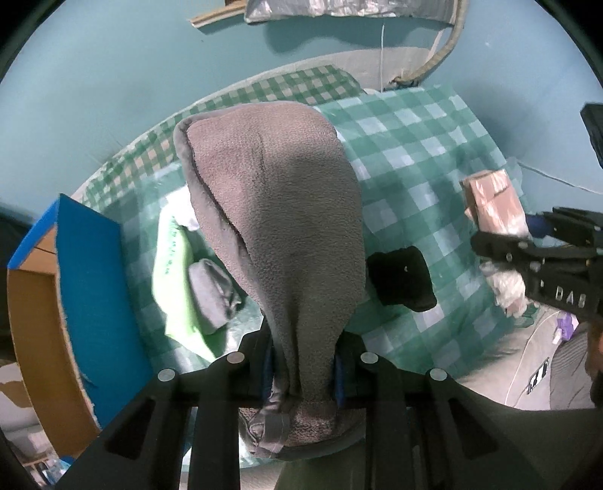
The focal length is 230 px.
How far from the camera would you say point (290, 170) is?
0.363 ft

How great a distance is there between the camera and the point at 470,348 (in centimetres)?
20.3

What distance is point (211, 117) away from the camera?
118mm

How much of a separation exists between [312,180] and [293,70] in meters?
0.858

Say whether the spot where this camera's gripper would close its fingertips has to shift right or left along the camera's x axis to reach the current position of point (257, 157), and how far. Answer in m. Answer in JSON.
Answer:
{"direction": "left", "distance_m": 0.021}

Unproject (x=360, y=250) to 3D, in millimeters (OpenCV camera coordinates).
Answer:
(28, -2, 103)

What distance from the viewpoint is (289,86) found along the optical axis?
0.669 m

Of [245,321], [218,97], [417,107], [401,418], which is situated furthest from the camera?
[218,97]

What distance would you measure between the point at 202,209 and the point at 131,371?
19.7cm

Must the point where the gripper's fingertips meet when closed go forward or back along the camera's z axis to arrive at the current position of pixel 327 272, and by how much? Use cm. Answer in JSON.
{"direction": "back", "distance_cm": 3.2}

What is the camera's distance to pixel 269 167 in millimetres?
111

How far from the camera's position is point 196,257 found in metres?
0.232

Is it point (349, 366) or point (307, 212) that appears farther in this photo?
point (307, 212)

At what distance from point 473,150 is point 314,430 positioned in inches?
15.50

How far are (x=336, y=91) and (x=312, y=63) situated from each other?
0.171 metres

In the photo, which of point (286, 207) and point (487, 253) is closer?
point (286, 207)

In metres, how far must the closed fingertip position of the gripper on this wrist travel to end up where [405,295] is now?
0.109

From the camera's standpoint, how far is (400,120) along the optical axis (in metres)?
0.268

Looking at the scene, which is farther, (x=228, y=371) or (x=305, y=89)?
(x=305, y=89)

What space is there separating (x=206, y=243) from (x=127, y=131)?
0.714 m

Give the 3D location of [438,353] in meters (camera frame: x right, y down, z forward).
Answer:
(0.153, 0.110, 0.205)

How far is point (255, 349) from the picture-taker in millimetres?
85

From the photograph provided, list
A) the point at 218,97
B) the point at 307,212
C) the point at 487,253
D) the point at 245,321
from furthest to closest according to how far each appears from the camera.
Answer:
the point at 218,97 → the point at 245,321 → the point at 487,253 → the point at 307,212

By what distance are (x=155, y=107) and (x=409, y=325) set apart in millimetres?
875

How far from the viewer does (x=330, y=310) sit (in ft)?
0.307

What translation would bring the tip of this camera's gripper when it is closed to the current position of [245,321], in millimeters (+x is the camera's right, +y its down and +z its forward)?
(-53, 33, 88)

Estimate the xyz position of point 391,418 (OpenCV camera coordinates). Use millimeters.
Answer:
(25, 45, 48)
